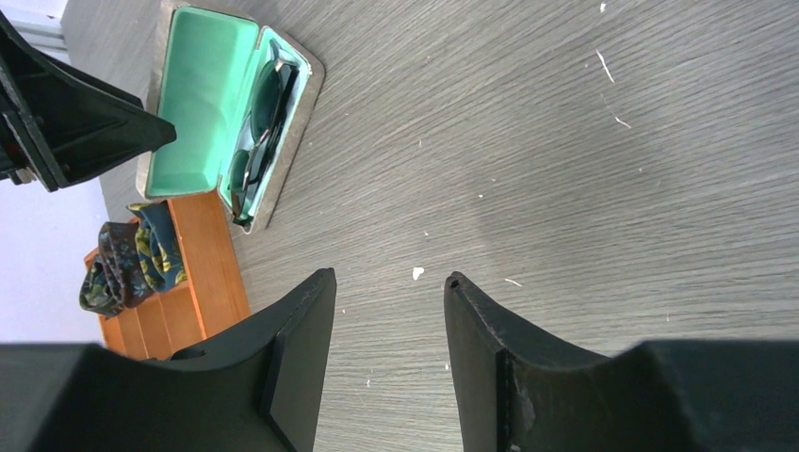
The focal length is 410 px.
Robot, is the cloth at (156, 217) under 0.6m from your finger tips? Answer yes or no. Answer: Yes.
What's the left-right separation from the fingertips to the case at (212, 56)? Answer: I'd say 12.9cm to the left.
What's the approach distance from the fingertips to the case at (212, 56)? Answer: Roughly 20.6cm ahead of the tips.
